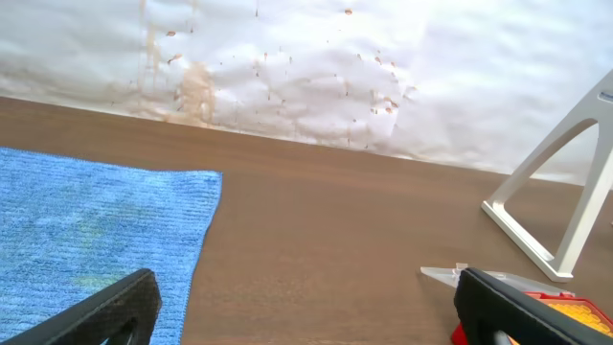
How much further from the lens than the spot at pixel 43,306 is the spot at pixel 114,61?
290 mm.
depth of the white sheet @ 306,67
565 mm.
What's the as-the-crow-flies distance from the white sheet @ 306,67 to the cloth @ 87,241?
430 mm.
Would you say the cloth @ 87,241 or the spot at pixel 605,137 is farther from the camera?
The spot at pixel 605,137.
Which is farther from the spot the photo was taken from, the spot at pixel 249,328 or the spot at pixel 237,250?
The spot at pixel 237,250.
